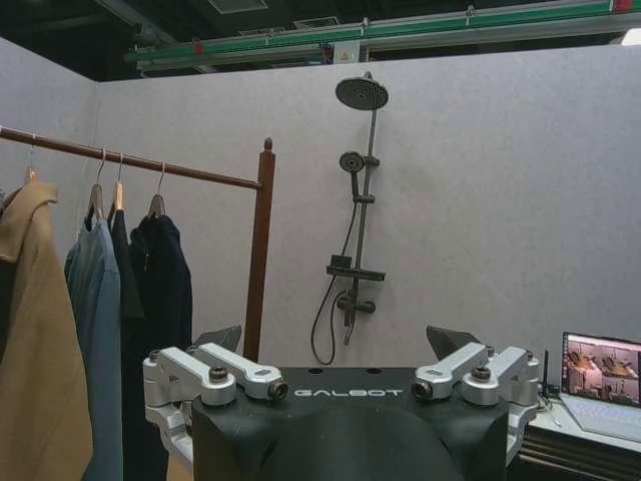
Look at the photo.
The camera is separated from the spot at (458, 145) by 180.2 centimetres.
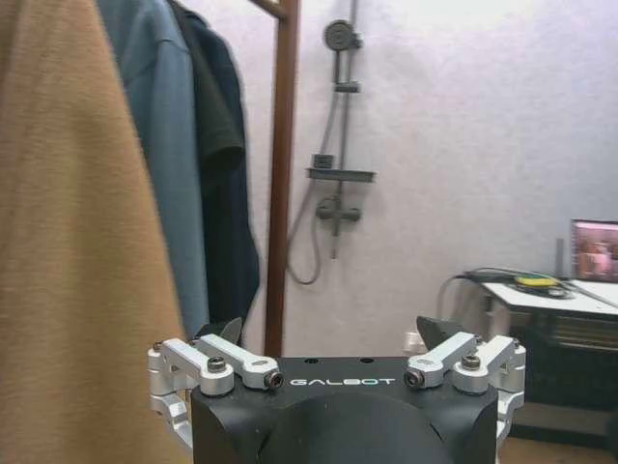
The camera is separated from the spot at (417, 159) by 160.5 centimetres.
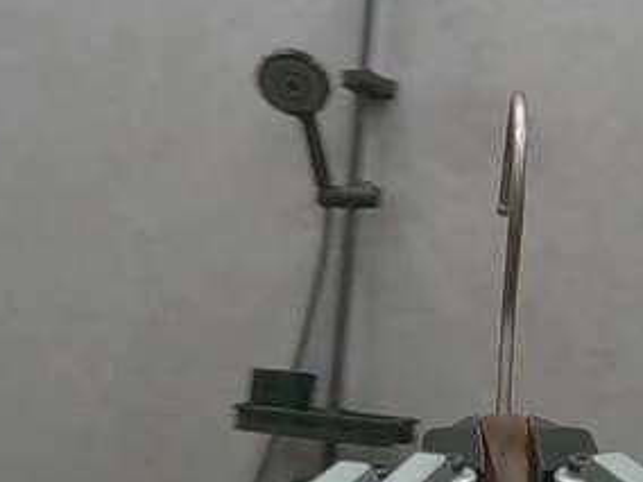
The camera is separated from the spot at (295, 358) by 149.8 centimetres.
